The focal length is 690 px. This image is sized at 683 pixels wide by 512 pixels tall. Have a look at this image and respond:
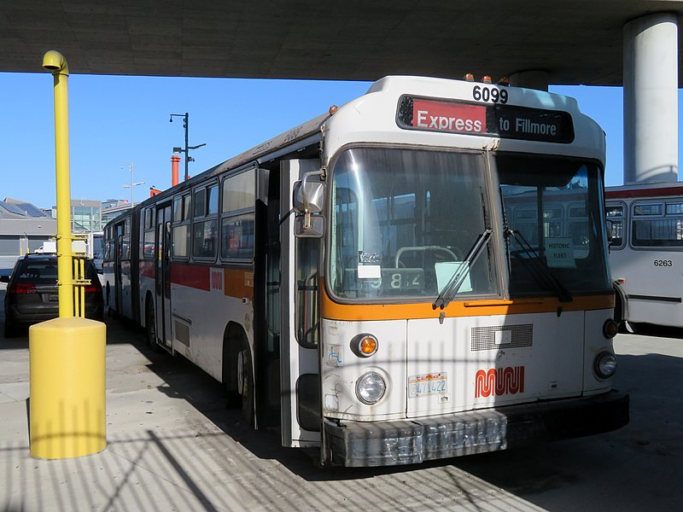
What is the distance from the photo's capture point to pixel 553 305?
5.61 meters

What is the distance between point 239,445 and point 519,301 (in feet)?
10.3

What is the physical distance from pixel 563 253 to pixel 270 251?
104 inches

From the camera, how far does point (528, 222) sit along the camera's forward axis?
18.4ft

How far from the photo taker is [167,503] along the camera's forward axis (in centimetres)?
525

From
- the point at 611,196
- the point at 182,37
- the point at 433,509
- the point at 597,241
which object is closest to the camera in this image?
the point at 433,509

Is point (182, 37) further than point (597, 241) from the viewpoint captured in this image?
Yes

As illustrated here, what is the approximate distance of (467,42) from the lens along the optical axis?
18516mm

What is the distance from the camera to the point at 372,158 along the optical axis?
519cm

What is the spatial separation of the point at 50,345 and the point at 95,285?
30.9ft

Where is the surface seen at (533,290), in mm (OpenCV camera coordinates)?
(1548, 279, 5559)

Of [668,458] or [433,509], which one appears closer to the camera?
[433,509]

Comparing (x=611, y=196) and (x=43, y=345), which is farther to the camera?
(x=611, y=196)

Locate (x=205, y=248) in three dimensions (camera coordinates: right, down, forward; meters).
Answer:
(-1.70, -0.09, 8.62)

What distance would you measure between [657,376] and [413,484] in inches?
237

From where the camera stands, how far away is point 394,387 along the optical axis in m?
5.09

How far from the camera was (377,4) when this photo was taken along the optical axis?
52.3ft

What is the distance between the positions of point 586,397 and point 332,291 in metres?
2.39

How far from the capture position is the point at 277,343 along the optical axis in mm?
6488

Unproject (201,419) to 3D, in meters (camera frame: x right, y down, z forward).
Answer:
(-1.59, 1.86, 7.83)

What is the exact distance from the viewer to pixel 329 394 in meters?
5.11

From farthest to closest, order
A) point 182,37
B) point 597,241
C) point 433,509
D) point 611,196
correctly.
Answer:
point 182,37 > point 611,196 > point 597,241 > point 433,509

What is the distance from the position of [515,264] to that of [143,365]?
25.6 feet
